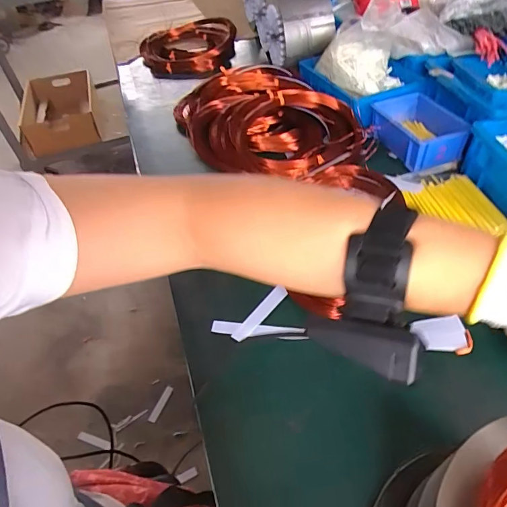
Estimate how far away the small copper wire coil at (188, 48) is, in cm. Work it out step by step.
Opposite edges: (140, 56), (236, 28)
Physical span ≈ 24.6 cm
Apparent span = sqrt((236 - 140)^2 + (56 - 28)^2) = 100 px
Focal length ≈ 390 px
Depth = focal length * physical span / apparent span = 390 * 24.6 / 100 = 95.9 cm
